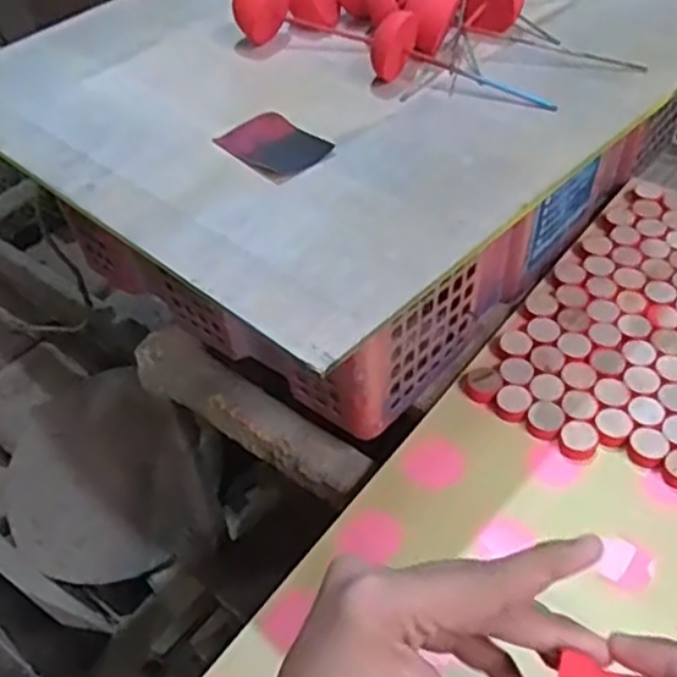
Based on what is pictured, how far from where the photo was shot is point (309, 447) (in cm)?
52.0

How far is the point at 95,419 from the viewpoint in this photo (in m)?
1.126

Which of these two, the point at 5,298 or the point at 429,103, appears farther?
the point at 5,298

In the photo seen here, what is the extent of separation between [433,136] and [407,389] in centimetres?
15.9

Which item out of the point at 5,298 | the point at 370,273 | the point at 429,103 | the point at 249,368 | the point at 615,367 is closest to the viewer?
the point at 370,273

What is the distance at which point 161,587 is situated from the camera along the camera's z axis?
3.373ft

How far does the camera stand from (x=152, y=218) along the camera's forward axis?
1.273 ft

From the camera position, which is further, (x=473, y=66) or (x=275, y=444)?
(x=275, y=444)

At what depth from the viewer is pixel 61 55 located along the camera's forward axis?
0.536 m

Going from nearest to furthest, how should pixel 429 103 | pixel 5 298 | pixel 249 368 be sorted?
pixel 429 103 → pixel 249 368 → pixel 5 298

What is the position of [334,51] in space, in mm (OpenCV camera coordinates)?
(-3, -185, 503)

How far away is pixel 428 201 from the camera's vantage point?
0.374 m

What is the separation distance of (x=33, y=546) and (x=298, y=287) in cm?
90.2

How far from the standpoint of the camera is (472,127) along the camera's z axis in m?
0.417

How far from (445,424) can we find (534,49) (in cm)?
23.7

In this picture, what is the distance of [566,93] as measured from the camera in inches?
17.07

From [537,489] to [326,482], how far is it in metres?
0.134

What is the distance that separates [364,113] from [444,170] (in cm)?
7.4

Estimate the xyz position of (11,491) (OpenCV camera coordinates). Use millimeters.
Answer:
(-478, 224, 1127)

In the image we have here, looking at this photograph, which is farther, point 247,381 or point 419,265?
point 247,381

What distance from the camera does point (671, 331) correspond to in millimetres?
520

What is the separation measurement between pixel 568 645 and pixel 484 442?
0.212m

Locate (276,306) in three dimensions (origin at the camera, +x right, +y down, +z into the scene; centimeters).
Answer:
(-2.6, -1.4, 33.2)
